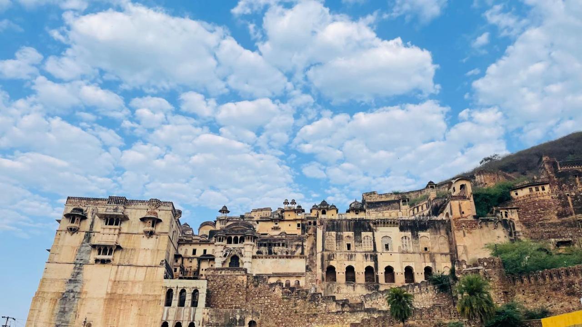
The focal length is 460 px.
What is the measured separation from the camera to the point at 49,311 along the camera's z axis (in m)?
44.7

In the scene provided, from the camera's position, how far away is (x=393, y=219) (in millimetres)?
52219

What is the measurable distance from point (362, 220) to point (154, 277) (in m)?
23.1

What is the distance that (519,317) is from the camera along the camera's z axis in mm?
30438

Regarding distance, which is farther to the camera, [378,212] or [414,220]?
[378,212]

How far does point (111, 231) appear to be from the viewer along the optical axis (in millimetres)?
48375

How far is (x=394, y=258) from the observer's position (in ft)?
164

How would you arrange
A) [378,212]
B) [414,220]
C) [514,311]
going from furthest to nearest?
[378,212]
[414,220]
[514,311]

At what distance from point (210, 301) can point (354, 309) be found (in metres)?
13.5

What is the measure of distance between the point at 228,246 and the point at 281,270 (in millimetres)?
6390

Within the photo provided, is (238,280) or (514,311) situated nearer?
(514,311)

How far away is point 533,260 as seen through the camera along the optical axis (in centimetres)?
3731

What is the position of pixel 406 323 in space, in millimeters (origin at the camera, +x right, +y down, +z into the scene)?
(8695, 12008, 34594)

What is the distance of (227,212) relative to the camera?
64375mm

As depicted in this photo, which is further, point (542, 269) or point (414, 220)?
point (414, 220)

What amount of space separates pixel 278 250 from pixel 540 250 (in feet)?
85.2

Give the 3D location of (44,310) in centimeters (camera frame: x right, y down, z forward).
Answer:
(-2393, 1430, 4475)

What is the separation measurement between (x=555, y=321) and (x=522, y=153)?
5033 cm

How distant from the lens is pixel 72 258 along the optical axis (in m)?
47.2

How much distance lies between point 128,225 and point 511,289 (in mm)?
36980

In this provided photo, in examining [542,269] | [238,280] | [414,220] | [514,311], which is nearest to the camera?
[514,311]

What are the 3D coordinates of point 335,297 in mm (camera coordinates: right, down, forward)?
(3867, 11718, 40156)

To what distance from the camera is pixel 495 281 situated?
35000 millimetres
